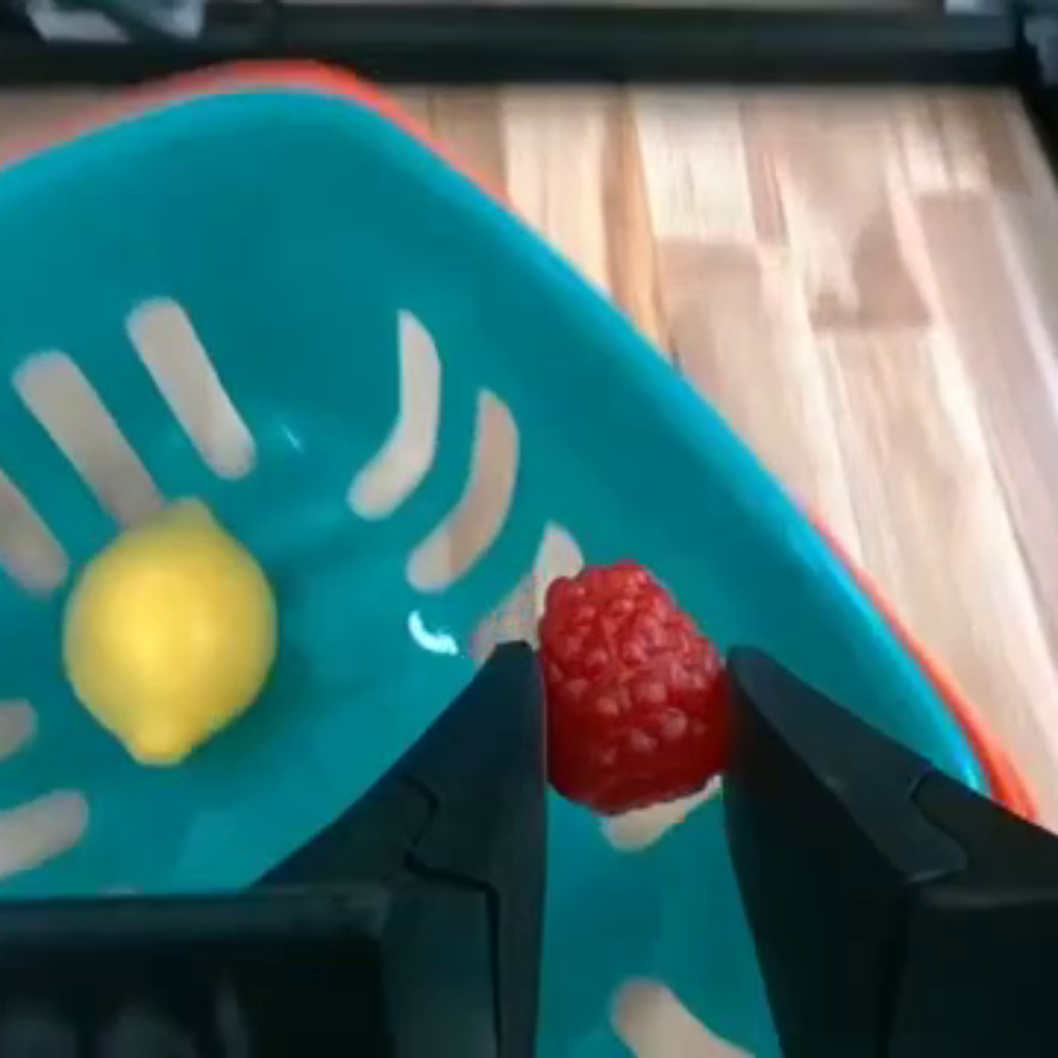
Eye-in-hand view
> Which image half, right or left, should the arm drop a lid in so it is on the other side from the yellow lemon?
A: left B: right
B
> Suppose the robot wants the yellow lemon dead centre in its view. Should it rotate the camera right or left?
A: right B: left
B
